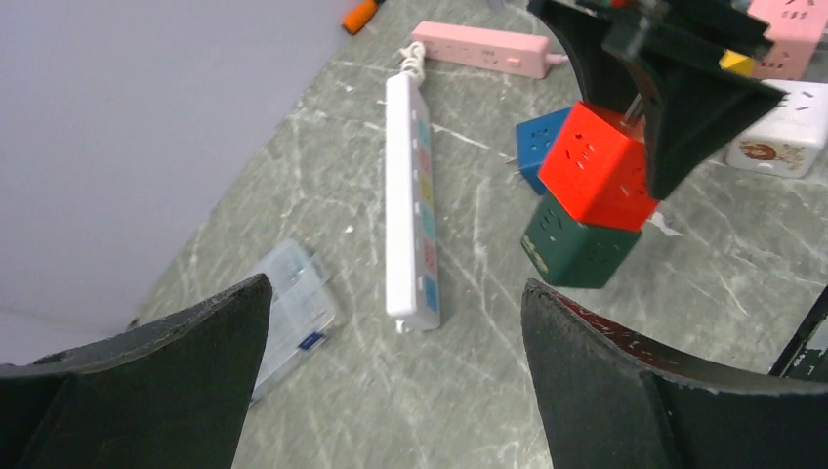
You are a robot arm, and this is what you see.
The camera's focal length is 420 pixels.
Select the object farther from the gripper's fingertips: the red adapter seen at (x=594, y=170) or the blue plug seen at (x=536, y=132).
The blue plug

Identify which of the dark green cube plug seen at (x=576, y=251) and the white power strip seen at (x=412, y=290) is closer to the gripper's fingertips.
The dark green cube plug

